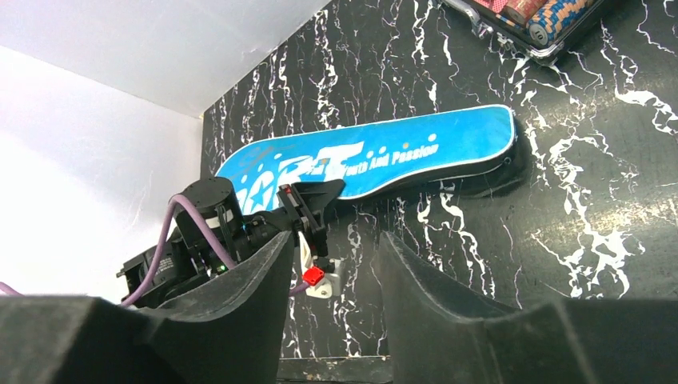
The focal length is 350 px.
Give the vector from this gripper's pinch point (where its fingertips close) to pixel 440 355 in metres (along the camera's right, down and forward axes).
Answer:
(0.020, 0.010, -0.085)

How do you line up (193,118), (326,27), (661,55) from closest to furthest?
(661,55) < (326,27) < (193,118)

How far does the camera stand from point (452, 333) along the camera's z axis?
5.8 cm

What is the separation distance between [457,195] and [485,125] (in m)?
0.098

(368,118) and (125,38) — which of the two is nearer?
(368,118)

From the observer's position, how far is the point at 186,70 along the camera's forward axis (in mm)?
914

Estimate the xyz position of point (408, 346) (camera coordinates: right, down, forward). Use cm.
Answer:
(1.9, 4.1, 9.3)

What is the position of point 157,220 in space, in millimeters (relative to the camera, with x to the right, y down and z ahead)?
(-487, 66, 922)

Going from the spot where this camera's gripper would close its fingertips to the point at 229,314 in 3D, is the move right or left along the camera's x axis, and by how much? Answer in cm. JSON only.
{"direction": "left", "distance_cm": 2.0}

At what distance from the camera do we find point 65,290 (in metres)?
0.732

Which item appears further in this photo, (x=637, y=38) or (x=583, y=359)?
(x=637, y=38)

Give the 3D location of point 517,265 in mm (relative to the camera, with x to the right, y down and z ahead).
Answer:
(202, 79, 390)

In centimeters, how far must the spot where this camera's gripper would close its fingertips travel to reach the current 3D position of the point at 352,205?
43.1

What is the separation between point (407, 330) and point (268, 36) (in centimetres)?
86.9

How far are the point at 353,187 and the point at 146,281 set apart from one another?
27.9 cm

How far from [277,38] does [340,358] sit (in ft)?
2.360

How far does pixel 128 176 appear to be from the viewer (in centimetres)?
89.9

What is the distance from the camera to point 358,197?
1.565ft

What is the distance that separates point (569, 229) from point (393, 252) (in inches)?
13.17

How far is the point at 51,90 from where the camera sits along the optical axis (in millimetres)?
826

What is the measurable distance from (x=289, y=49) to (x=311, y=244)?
56.5cm

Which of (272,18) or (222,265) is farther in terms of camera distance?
(272,18)

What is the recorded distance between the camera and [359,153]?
52.8 centimetres

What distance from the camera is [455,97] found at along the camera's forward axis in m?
0.490

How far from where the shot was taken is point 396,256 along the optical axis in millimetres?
113

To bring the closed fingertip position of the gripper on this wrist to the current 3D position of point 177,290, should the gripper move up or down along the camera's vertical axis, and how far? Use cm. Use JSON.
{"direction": "down", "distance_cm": 7.8}

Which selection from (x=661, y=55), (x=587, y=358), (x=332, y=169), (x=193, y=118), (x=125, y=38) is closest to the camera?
(x=587, y=358)
